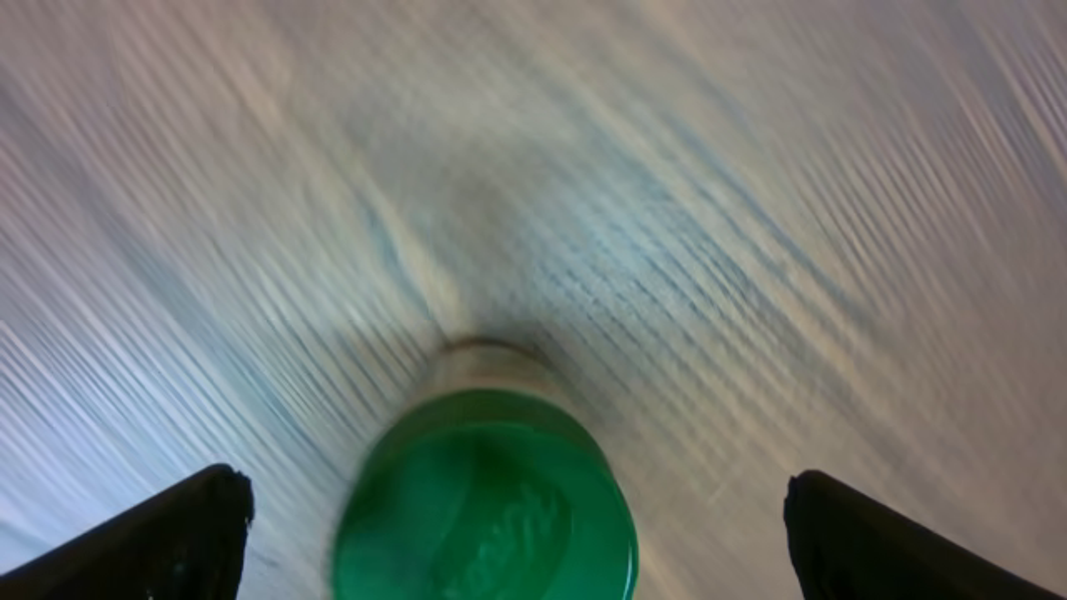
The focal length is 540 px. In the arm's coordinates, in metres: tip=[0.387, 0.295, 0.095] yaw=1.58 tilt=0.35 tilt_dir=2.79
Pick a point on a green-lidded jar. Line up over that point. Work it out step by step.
Green-lidded jar: pixel (487, 519)
Spot straight below the gripper: (519, 465)
Gap right in the image ≈ -0.006 m
Gap up in the image ≈ -0.010 m
Image right, in the arm's axes = (cos(yaw), sin(yaw)) = (cos(1.58), sin(1.58)) = (-0.009, 1.000)
Image up, in the arm's axes = (-sin(yaw), cos(yaw)) = (-1.000, -0.009)
Move = gap right × image right + gap up × image up = -0.006 × (-0.009, 1.000) + (-0.010) × (-1.000, -0.009) = (0.010, -0.006) m
New position = tip + move = (0.387, 0.295) + (0.010, -0.006) = (0.397, 0.289) m
Length of the move = √(0.010² + (-0.006)²) = 0.012 m
Lined up already (within 0.02 m)? 0.012 < 0.02, so yes
